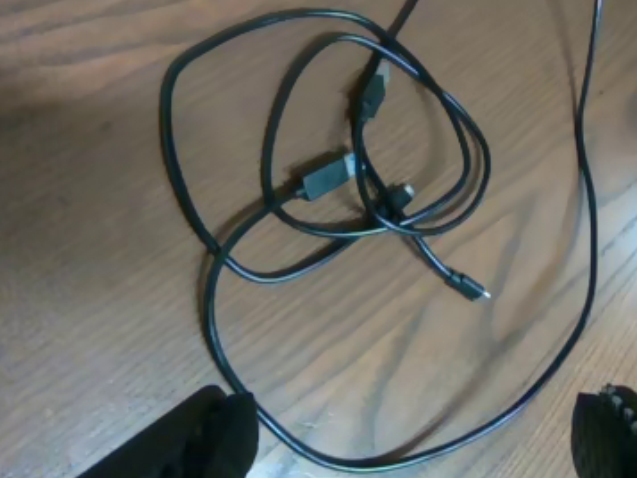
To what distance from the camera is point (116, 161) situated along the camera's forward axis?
0.900 feet

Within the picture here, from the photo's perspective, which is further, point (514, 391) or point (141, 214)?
point (514, 391)

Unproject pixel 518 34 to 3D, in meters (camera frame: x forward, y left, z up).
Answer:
(0.385, -0.140, 0.144)

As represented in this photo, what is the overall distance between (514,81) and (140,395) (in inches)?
11.49

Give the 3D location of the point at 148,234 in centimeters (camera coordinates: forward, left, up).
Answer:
(27.3, 7.3, 0.2)

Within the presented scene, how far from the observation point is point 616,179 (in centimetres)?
39.5

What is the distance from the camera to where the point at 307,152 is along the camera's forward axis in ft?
1.014

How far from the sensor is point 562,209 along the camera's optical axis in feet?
1.210

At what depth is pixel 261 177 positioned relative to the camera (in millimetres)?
297

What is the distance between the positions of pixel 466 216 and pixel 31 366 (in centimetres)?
22.5

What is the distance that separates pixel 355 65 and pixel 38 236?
181mm

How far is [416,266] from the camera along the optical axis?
320mm

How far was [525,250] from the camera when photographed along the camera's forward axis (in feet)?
1.149

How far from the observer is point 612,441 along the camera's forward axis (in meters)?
0.086

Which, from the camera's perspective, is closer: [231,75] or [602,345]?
[231,75]

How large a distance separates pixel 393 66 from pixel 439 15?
0.057 metres

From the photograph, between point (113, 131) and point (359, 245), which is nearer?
point (113, 131)
